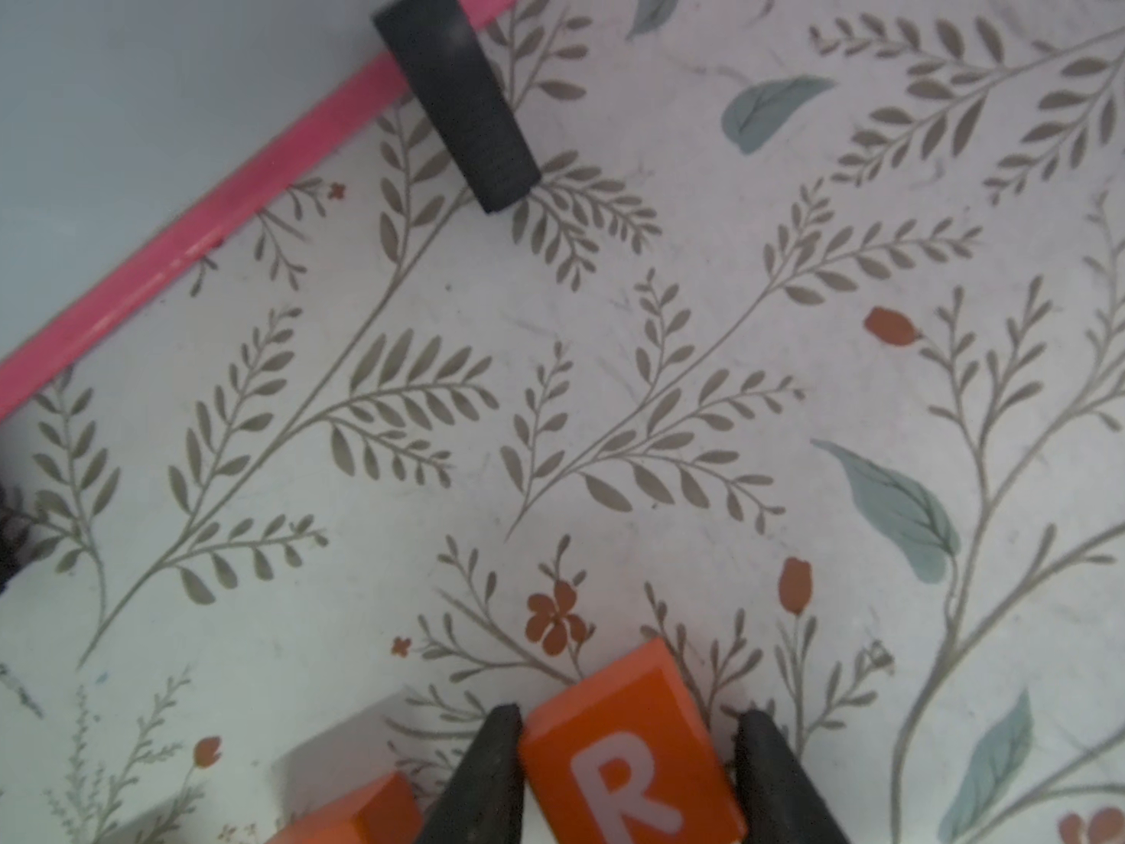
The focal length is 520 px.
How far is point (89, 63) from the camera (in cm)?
7.5
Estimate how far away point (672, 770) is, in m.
0.087
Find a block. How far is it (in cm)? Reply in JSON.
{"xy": [625, 773], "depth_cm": 8.7}
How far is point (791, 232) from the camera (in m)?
0.104
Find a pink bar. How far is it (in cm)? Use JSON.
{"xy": [375, 87], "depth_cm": 9.0}
